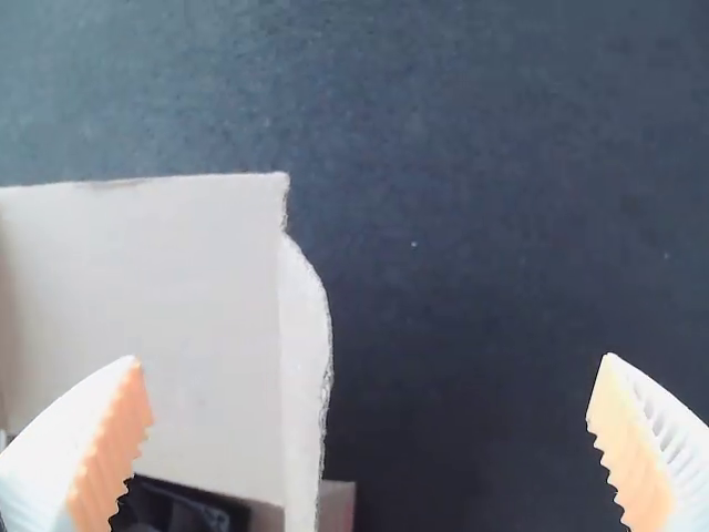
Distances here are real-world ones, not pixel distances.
As the crow flies, pixel x=29, y=308 to pixel x=575, y=40 is 14 inches.
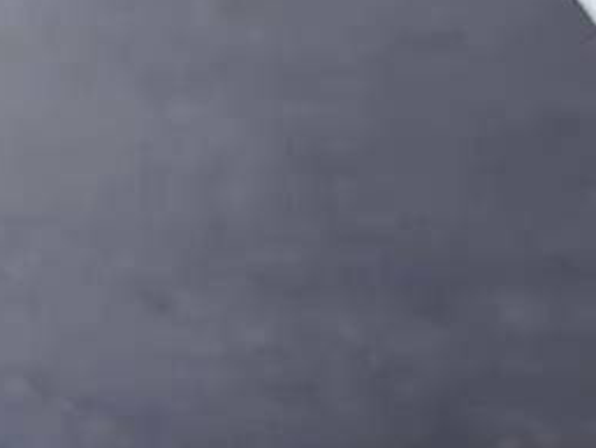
As the crow flies, pixel x=295, y=337 to pixel x=31, y=279 is 5 inches.
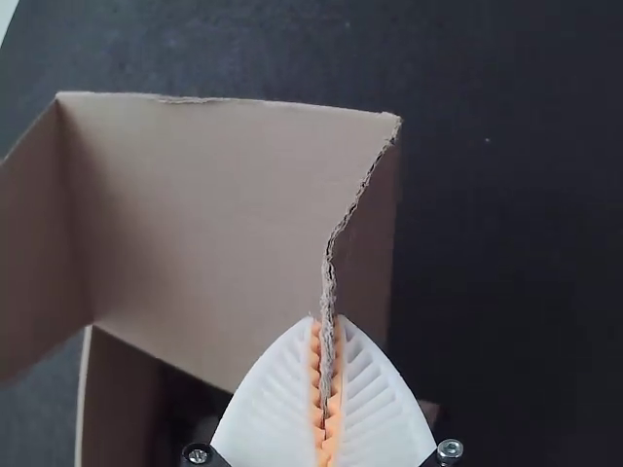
As the crow flies, pixel x=200, y=19 to pixel x=323, y=87 is 5 inches.
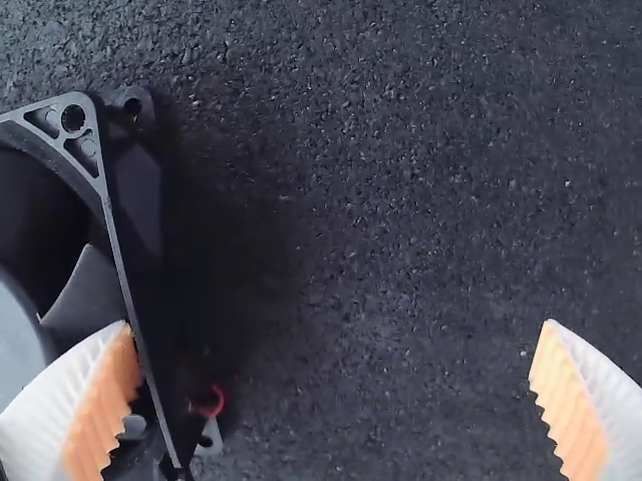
As the crow flies, pixel x=419, y=231 to pixel x=107, y=102 is 3 inches.
